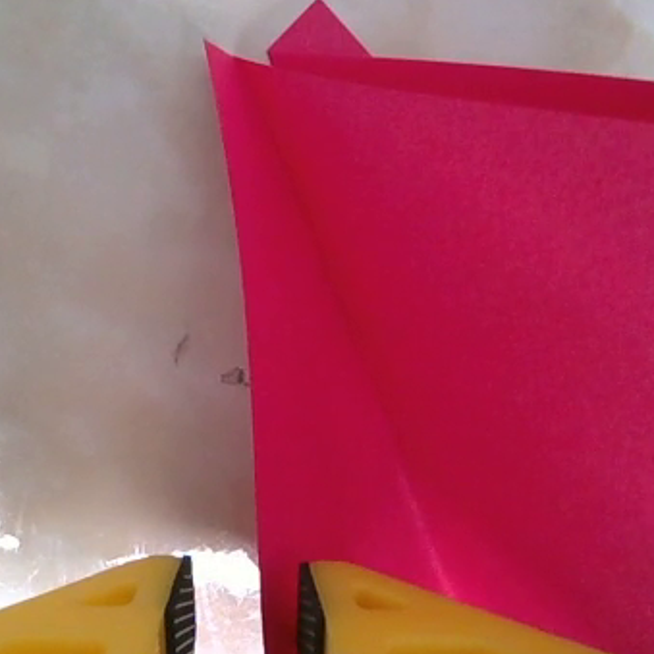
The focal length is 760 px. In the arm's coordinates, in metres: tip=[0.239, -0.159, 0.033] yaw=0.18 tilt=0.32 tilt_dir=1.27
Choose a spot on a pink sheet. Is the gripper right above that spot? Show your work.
Pink sheet: at (560, 307)
Going straight down, the gripper lands at: (223, 515)
Error right in the picture ≈ 0.051 m
Error up in the picture ≈ 0.032 m
Picture right, in the arm's axes = (cos(yaw), sin(yaw)) = (cos(0.18), sin(0.18)) = (0.984, 0.179)
Picture up, in the arm's axes = (-sin(yaw), cos(yaw)) = (-0.179, 0.984)
Move = error right × picture right + error up × picture up = 0.051 × (0.984, 0.179) + 0.032 × (-0.179, 0.984) = (0.044, 0.041) m
Target = tip + move = (0.239, -0.159) + (0.044, 0.041) = (0.283, -0.118) m
Length of the move = √(0.044² + 0.041²) = 0.060 m
Lined up (within 0.02 m)? 0.060 ≥ 0.02, so no
